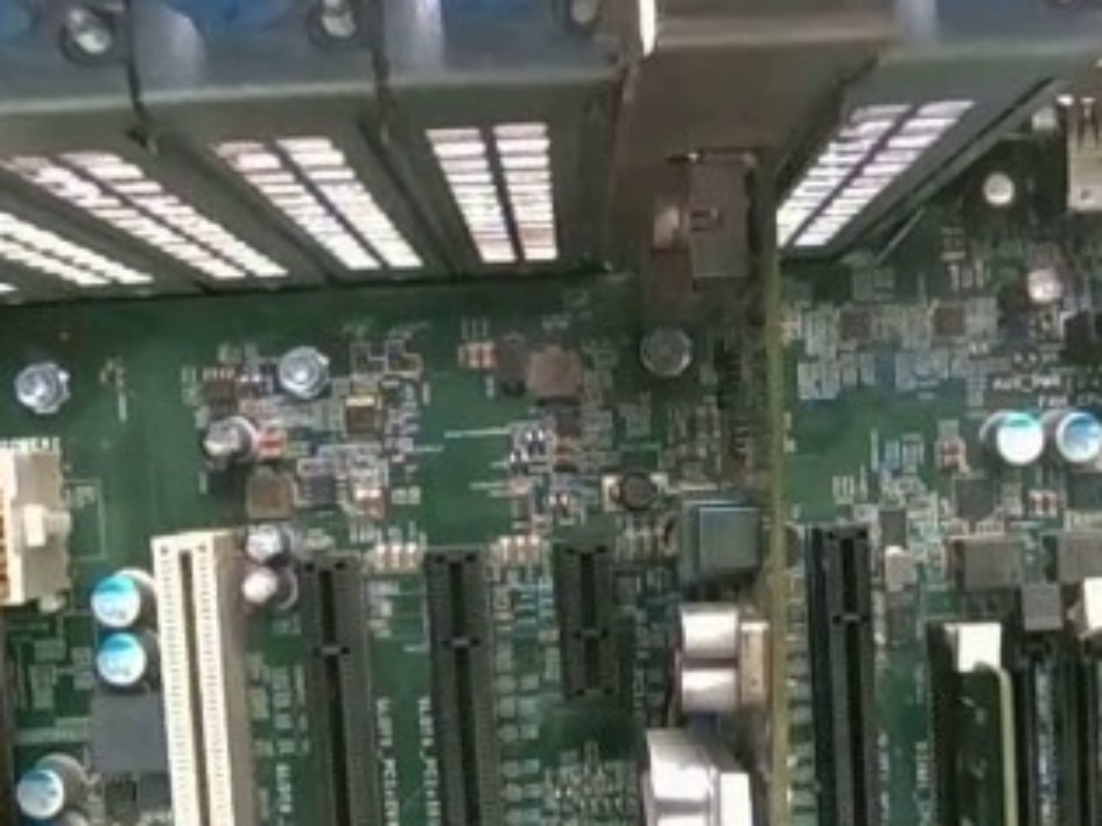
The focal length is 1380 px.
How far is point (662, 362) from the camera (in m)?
0.225
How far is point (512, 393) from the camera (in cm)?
22.5
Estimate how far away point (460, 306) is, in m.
0.224
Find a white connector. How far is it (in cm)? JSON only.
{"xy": [197, 565], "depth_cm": 21.0}
